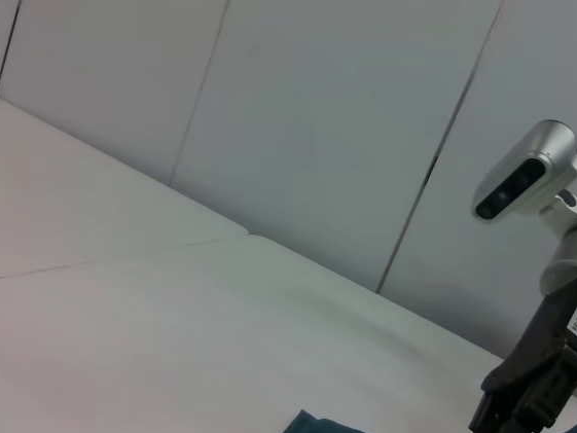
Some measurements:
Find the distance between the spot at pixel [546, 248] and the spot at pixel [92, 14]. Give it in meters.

~0.81 m

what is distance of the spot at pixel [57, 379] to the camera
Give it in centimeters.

~42 cm

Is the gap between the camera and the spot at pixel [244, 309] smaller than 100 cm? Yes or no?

yes

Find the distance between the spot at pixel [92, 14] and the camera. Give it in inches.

~42 in

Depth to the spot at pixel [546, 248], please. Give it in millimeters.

~801 mm

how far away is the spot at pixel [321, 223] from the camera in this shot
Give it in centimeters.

~93 cm

